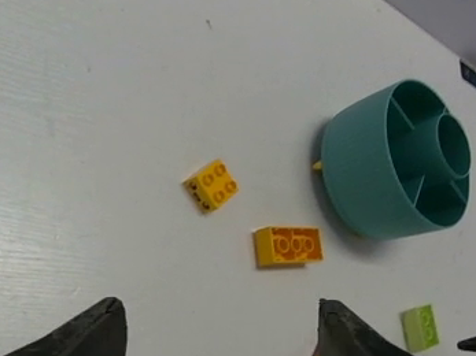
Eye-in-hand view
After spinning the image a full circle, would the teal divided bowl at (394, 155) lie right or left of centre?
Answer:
right
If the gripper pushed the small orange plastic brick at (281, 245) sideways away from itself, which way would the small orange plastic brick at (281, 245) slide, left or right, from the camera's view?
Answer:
right
